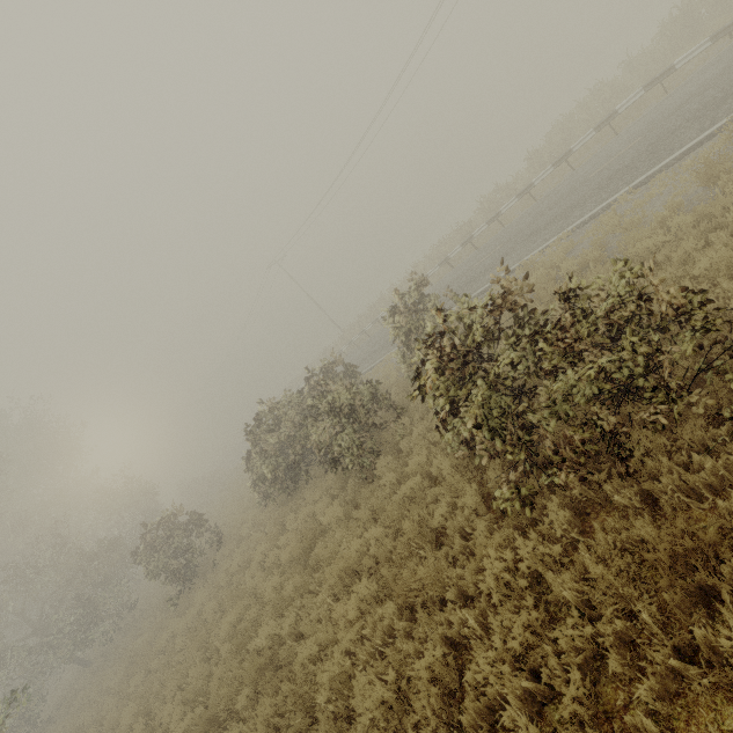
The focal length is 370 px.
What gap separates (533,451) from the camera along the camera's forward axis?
19.1ft

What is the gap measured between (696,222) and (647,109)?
12775 millimetres

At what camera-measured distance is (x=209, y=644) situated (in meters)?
10.4

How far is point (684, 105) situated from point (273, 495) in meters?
20.2

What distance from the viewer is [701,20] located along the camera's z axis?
1669 centimetres

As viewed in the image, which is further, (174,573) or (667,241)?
(174,573)

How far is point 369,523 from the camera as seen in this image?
8.25m

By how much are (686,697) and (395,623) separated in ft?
11.7

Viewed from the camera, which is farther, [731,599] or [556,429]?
[556,429]

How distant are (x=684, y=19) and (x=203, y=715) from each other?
30.4 m

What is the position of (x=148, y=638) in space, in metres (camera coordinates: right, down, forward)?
(-9.02, 11.29, 15.40)

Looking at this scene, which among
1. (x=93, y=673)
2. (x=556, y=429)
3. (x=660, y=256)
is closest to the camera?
(x=556, y=429)

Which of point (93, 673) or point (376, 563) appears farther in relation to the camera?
point (93, 673)

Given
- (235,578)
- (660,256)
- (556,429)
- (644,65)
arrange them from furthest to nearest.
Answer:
(644,65), (235,578), (660,256), (556,429)

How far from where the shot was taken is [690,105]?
11.0 metres

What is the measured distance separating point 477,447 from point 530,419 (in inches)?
49.9

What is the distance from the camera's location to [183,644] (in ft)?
39.4

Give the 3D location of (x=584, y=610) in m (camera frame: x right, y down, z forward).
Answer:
(2.28, 2.56, 3.88)

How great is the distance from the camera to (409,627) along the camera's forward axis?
5597mm

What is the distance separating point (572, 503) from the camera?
16.4 ft

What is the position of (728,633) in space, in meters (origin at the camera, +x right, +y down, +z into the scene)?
(2.61, 1.92, 2.66)
